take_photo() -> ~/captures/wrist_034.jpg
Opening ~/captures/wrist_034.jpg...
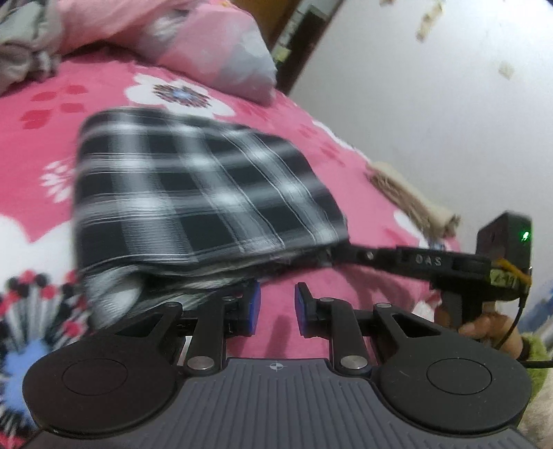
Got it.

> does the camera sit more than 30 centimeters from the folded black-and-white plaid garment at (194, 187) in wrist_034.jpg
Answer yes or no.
no
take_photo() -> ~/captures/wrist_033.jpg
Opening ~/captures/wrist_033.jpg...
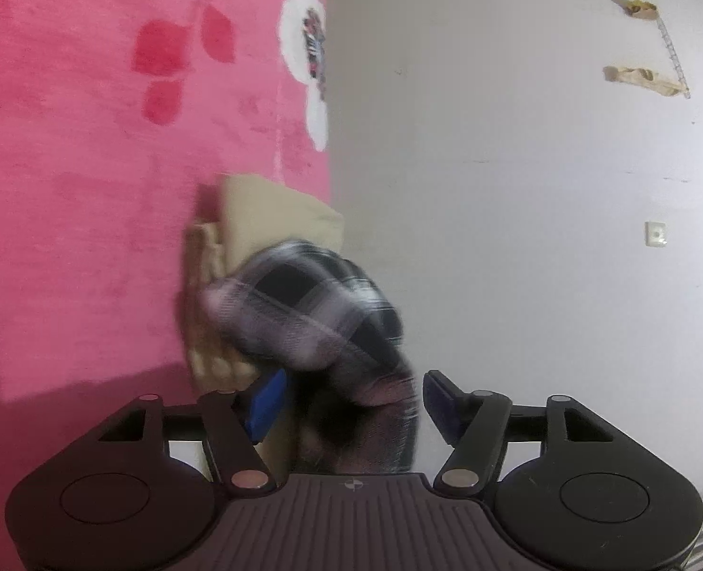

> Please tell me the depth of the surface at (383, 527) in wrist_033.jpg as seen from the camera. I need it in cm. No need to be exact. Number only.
5
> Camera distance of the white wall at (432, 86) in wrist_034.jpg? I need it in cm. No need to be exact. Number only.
114
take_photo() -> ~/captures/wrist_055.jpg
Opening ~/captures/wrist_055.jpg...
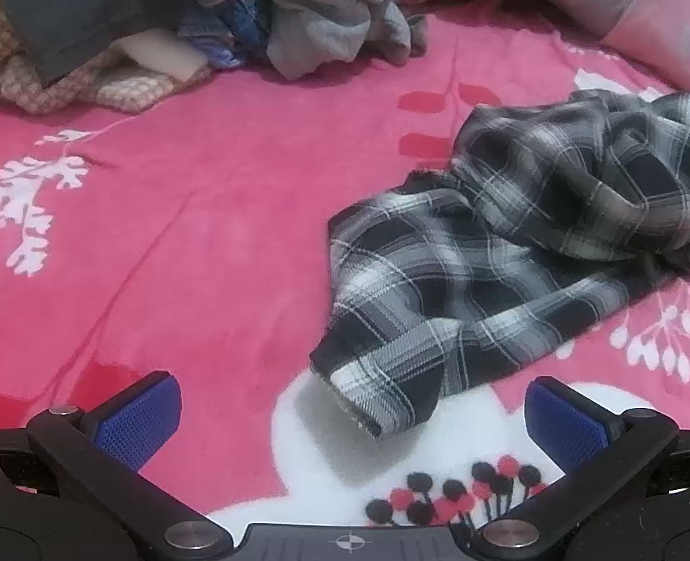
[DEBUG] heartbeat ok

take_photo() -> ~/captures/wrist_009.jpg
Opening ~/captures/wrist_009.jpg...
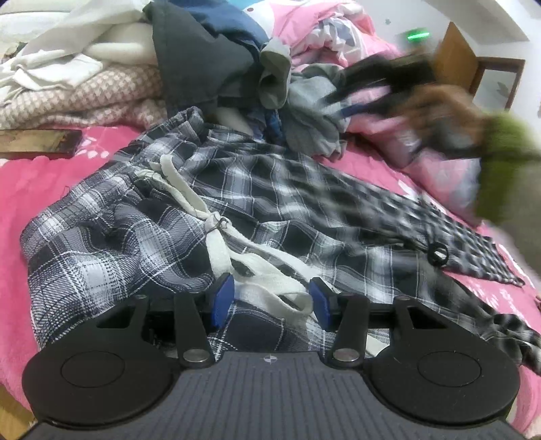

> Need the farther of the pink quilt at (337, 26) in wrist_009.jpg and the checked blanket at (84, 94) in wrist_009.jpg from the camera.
pink quilt
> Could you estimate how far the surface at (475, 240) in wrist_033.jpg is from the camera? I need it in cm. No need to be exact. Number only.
100
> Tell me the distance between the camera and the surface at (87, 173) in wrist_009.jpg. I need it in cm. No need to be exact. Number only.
18
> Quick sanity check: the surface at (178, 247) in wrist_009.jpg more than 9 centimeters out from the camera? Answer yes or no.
yes
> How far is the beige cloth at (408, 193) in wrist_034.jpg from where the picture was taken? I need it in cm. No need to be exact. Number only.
49
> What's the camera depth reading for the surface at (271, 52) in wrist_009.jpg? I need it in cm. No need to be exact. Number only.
30
